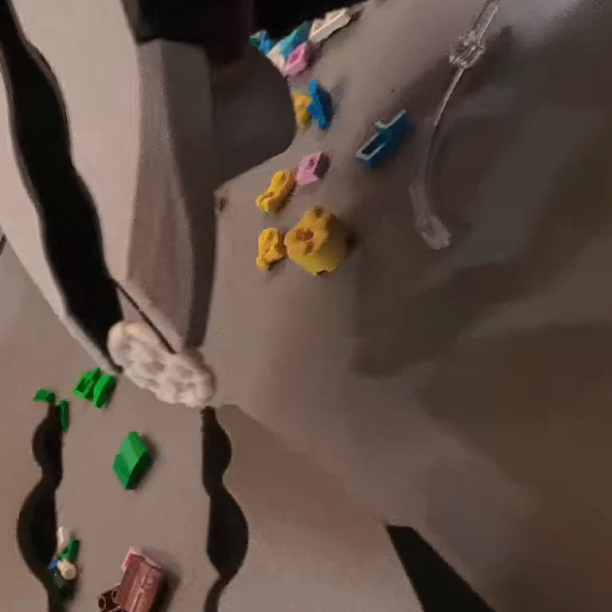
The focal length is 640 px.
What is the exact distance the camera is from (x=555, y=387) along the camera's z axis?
5.45 inches

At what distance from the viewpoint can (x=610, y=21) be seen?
0.179 meters

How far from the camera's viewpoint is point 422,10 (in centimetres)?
23.2

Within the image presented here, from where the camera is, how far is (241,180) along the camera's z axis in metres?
0.265

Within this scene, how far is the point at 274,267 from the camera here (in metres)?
0.220

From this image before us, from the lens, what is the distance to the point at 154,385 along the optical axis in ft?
0.502

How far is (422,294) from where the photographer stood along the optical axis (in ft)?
0.566

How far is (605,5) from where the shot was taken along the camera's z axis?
182 millimetres

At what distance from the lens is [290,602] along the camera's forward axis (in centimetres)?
7.7
